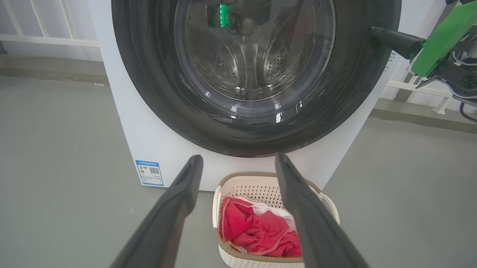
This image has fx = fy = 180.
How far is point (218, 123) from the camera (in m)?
0.425
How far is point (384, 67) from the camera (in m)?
0.319
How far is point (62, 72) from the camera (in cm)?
111.6
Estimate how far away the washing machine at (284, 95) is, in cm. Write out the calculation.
Actual size: about 59.8 cm
Edges: (113, 95), (379, 95)
Apparent size = 379 - 113 = 266 px
Depth = focal length * actual size / apparent size = 180 * 59.8 / 266 = 40.5 cm
